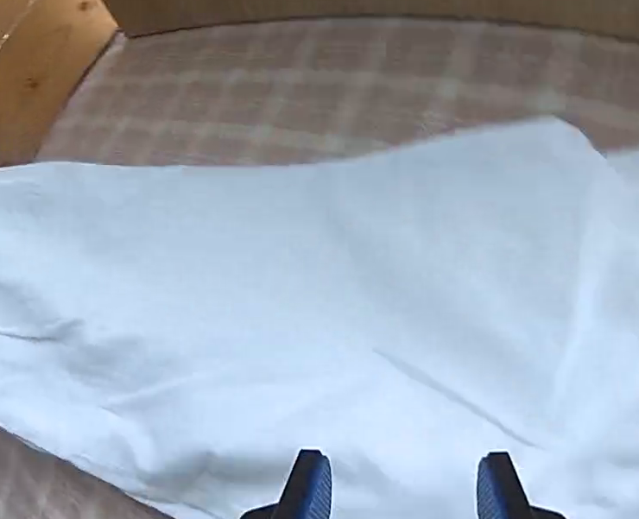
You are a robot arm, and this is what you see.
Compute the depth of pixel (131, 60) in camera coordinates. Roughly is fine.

About 30 centimeters

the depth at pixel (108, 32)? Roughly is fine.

About 36 centimeters

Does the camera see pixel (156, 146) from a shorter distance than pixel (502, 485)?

No

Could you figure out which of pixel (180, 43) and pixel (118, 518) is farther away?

Pixel (180, 43)

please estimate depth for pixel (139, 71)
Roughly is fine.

About 29 centimeters

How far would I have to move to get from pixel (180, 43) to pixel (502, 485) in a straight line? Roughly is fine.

About 27 centimeters

